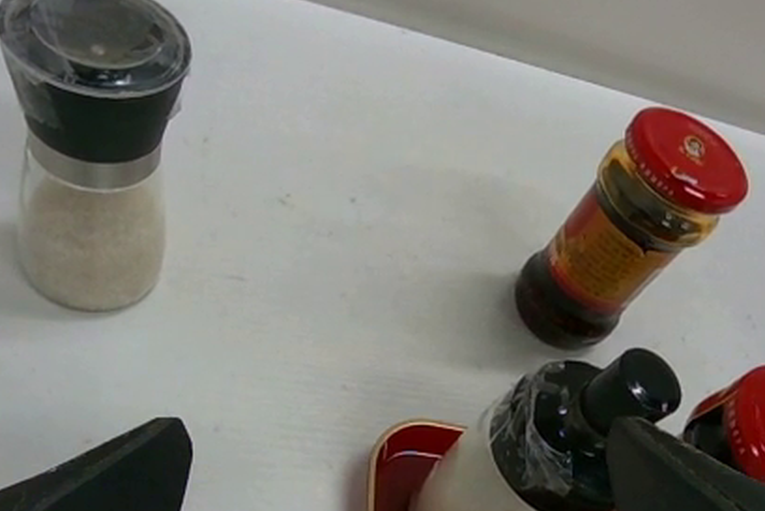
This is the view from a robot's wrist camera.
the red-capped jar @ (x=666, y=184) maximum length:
140 millimeters.
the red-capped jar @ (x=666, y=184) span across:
55 millimeters.
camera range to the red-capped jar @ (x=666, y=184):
334 millimeters.
